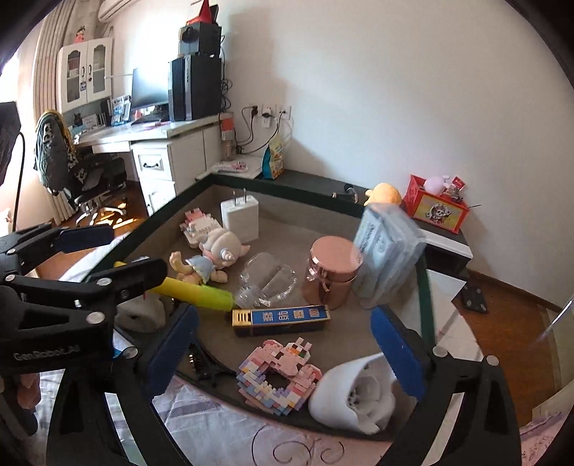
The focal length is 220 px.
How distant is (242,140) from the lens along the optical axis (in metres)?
1.229

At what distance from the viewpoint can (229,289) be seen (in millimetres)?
208

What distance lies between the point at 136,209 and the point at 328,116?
1.650 m

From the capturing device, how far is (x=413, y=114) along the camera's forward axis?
33.25 inches

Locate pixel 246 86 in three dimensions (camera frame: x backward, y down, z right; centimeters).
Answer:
(-103.5, -92.8, -21.2)

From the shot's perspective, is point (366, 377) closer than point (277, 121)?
Yes

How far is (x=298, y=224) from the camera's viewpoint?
11.38 inches

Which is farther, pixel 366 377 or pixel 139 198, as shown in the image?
pixel 139 198

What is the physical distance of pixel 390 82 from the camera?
0.788 metres

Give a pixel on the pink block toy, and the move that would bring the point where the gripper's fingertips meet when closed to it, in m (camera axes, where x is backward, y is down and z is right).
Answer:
(278,376), offset (-0.012, 0.059, -0.004)

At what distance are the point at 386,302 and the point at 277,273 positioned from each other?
11.1 cm

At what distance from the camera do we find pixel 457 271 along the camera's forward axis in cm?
86.3

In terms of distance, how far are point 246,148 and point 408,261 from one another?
1293mm

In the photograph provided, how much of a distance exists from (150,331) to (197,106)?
1146 millimetres

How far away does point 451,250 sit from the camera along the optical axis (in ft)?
2.662

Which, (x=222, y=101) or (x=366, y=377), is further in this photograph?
(x=222, y=101)

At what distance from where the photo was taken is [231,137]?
3.826 ft

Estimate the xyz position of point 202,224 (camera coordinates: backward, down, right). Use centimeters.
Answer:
(-24.1, -2.5, -9.2)
